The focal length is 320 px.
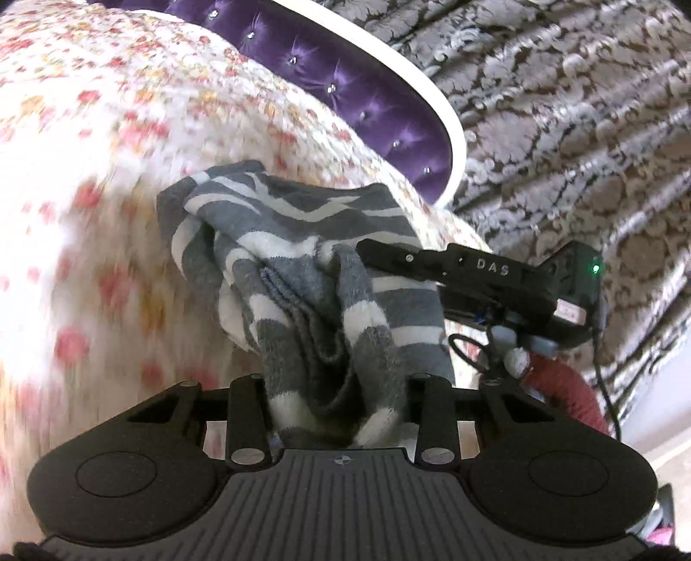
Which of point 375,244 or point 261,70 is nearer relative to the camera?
point 375,244

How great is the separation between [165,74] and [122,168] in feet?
0.609

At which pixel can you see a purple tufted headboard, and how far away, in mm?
(346,86), 521 mm

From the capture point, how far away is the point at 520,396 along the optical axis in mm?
83

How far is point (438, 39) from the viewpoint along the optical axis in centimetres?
44.6

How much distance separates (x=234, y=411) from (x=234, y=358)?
4.51 inches

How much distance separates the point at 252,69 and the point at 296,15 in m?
0.146

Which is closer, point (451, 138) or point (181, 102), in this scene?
point (181, 102)

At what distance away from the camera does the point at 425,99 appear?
56.8cm

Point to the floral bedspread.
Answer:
(108, 143)

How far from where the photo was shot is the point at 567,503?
38 mm

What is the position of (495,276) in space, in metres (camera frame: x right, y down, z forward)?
(0.088, -0.007, 0.170)

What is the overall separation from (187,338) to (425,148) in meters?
0.625

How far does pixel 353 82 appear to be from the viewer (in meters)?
0.517

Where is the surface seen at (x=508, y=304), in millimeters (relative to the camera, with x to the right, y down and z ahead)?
(103, 10, 180)

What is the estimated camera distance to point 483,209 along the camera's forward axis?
0.782 meters

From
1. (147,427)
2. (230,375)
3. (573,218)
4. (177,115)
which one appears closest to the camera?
(147,427)

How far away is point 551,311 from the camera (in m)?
0.169

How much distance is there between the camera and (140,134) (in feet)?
0.671
